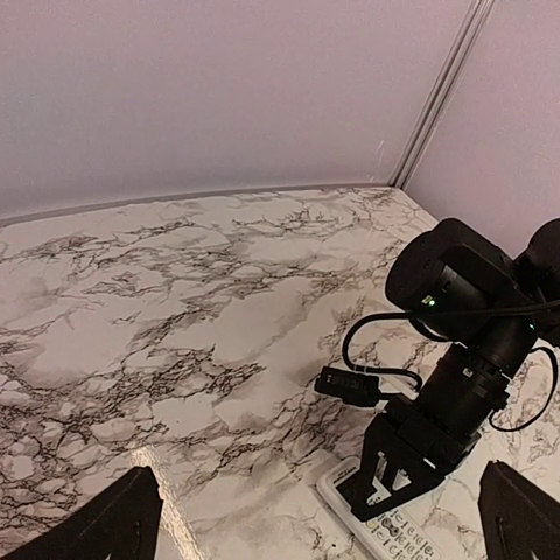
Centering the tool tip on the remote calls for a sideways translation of 65 mm to the right.
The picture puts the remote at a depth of 292 mm.
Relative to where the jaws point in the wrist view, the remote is 229 mm down.
